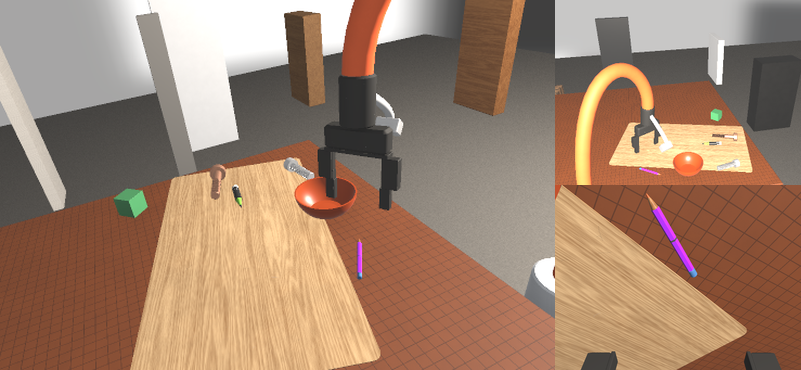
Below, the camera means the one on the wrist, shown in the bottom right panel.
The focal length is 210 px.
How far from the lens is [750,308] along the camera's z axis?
0.275 metres

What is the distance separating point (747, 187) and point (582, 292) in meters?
0.202

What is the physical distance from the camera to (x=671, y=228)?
7.63 inches

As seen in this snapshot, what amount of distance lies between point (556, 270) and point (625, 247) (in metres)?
0.079

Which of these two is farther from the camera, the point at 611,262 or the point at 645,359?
the point at 645,359

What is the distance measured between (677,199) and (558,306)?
191mm

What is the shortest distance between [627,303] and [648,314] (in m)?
0.032

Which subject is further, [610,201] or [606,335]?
[606,335]

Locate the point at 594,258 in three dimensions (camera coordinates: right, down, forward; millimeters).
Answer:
(-84, -20, 215)

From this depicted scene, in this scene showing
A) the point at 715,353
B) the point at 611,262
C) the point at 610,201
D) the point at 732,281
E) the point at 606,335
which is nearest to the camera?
the point at 610,201

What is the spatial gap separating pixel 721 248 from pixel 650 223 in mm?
75

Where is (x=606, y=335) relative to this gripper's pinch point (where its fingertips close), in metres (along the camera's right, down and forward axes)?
(-0.102, 0.036, 0.178)

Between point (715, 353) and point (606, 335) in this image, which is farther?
point (715, 353)

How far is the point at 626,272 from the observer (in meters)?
0.228

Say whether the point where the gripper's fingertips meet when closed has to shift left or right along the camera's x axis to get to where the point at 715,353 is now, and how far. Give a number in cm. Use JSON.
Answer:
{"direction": "right", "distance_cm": 5.8}

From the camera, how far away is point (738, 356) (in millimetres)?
352

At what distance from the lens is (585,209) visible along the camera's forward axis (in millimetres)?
183

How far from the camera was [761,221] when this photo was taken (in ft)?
0.648

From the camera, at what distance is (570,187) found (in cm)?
17.2

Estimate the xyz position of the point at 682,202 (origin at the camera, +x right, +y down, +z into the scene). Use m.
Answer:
(0.004, -0.064, 0.183)

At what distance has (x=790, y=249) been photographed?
8.63 inches

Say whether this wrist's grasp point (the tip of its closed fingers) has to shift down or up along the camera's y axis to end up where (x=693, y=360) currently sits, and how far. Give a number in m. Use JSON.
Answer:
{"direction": "down", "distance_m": 0.092}

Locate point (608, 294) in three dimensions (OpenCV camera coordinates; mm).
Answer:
(-81, 20, 249)

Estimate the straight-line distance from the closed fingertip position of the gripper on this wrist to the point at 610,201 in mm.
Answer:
137

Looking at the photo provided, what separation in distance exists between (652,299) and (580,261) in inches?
3.53

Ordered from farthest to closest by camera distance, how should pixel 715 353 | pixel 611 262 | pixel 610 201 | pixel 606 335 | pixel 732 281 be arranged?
pixel 715 353 > pixel 606 335 > pixel 732 281 > pixel 611 262 > pixel 610 201

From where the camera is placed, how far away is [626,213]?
188 millimetres
